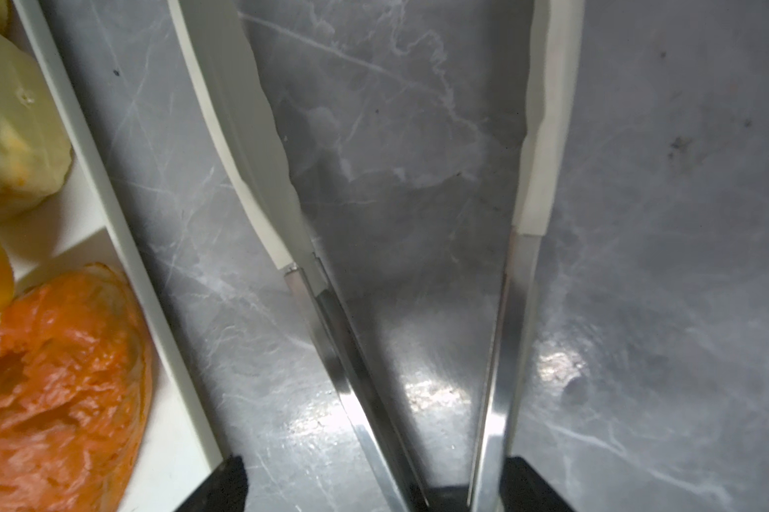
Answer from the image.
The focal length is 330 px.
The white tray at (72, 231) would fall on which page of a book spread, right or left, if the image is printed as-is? Left
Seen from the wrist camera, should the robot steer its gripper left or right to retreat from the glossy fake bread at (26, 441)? Right
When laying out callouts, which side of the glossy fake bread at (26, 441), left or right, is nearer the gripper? Right
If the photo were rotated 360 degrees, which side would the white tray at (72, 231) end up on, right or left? Left
